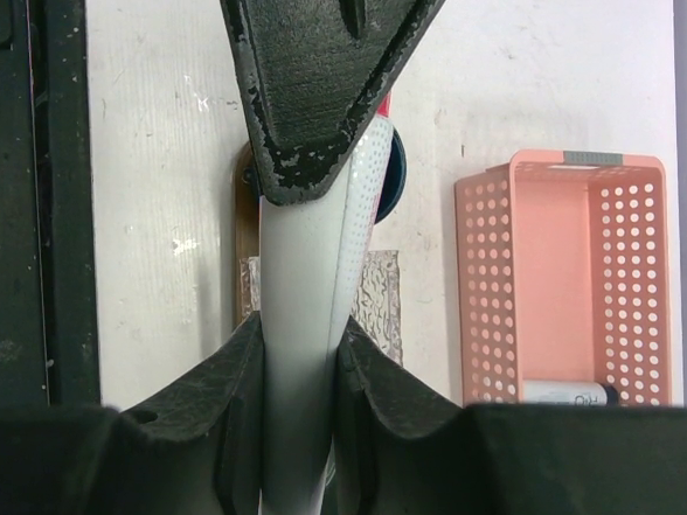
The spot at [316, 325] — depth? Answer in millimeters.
111 millimeters
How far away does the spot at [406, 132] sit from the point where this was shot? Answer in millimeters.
488 millimeters
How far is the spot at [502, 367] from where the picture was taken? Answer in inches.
18.0 inches
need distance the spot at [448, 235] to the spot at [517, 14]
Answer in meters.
0.257 meters
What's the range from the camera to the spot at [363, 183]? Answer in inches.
4.4 inches
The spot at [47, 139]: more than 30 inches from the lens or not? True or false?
false
